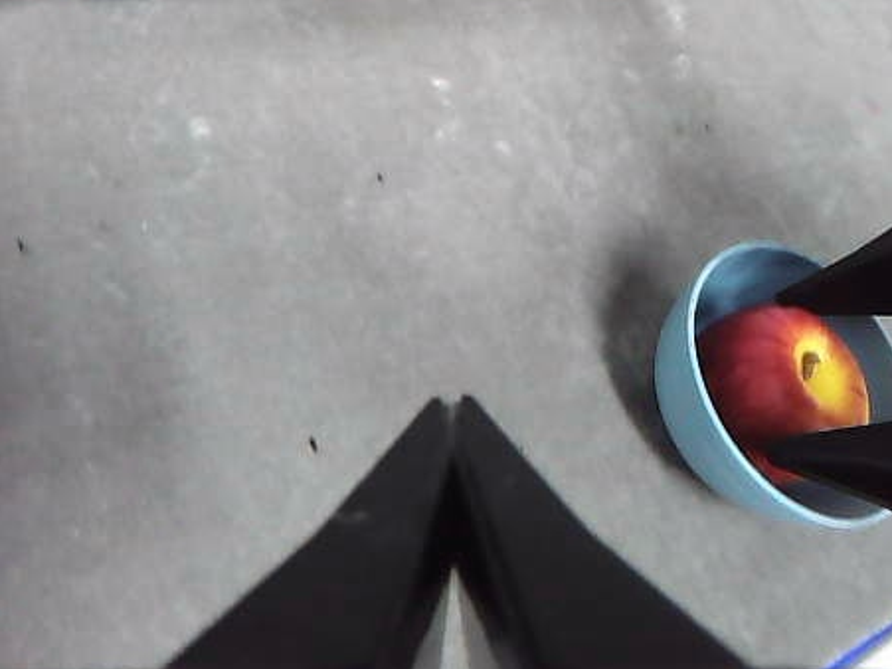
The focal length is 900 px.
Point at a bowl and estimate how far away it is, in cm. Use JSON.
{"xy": [744, 274], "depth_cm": 40.9}
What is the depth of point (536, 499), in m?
0.090
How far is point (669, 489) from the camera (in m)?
0.389
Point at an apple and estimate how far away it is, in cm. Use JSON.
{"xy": [784, 377], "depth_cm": 36.1}
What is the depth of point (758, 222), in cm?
49.7
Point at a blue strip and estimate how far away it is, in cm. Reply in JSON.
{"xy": [881, 638], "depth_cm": 39.9}
